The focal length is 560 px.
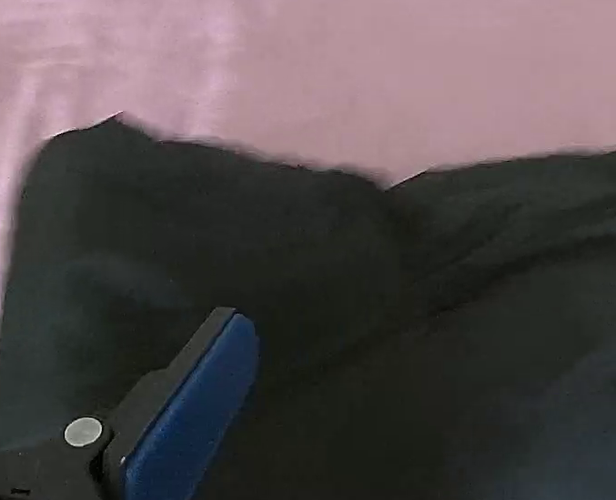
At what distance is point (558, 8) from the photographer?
1.375 ft

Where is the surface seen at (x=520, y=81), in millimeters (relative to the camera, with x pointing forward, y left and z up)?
(376, -153, 124)

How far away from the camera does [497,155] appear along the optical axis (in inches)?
13.49

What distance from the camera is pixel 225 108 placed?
372 mm

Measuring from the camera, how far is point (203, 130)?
36.3cm

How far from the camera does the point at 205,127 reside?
1.195 ft

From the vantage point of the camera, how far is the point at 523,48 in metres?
0.393

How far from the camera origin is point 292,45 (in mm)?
401

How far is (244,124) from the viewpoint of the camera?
364 millimetres

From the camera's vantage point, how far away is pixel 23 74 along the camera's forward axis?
15.12 inches

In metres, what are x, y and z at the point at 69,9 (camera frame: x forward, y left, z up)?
(0.424, 0.220, 0.188)
